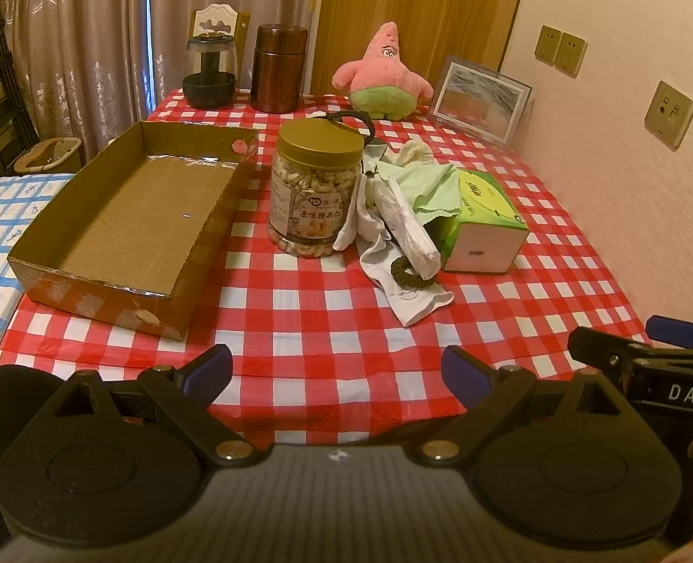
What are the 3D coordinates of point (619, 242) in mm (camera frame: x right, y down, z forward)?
(469, -59, 467)

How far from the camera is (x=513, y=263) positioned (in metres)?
0.45

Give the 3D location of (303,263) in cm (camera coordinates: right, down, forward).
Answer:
(-4.9, -2.1, 39.9)

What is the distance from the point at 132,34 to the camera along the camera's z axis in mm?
1120

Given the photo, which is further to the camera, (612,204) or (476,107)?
(476,107)

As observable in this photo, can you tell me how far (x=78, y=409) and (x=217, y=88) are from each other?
74.5 centimetres

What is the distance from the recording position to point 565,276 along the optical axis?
45.5 centimetres

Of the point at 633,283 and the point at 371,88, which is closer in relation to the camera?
the point at 633,283

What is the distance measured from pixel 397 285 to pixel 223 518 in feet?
1.15

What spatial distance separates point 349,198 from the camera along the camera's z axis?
0.37 metres

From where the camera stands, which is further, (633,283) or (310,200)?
(633,283)

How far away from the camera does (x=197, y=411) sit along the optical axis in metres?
0.07

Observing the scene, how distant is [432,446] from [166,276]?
35.6 centimetres

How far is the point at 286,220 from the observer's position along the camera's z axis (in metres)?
0.38

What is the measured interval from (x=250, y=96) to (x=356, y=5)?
33.9 centimetres

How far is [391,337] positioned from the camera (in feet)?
1.13

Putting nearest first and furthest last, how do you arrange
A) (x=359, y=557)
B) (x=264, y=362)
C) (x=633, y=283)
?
(x=359, y=557) → (x=264, y=362) → (x=633, y=283)

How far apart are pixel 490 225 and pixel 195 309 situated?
0.33m

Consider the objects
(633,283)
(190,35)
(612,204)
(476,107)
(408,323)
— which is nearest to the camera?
(408,323)

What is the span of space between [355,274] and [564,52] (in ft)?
2.20

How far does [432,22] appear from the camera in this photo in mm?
681

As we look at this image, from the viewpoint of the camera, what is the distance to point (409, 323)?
0.35 metres

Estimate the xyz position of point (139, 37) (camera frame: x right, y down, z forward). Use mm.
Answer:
(-989, -1154, 1159)
